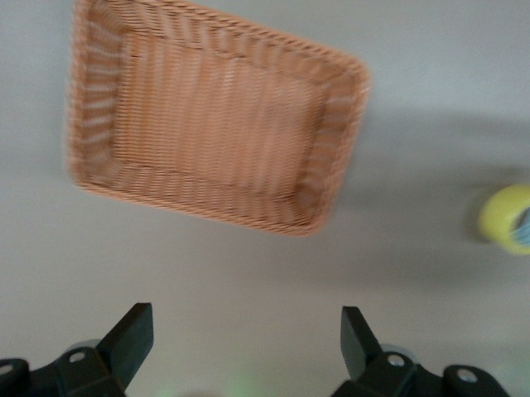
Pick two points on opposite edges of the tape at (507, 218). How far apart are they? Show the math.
True size ≈ 10.1 cm
Edges: (503, 188), (503, 248)
Apparent size = 248 - 188 = 60 px
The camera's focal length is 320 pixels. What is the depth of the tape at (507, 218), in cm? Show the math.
Distance = focal length · true size / apparent size = 320 · 10.1 / 60 = 53.9 cm
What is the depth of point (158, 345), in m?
0.577
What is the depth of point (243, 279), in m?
0.548
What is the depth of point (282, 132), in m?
0.466
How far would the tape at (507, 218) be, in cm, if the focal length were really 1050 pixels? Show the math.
Distance = focal length · true size / apparent size = 1050 · 10.1 / 60 = 176.8 cm
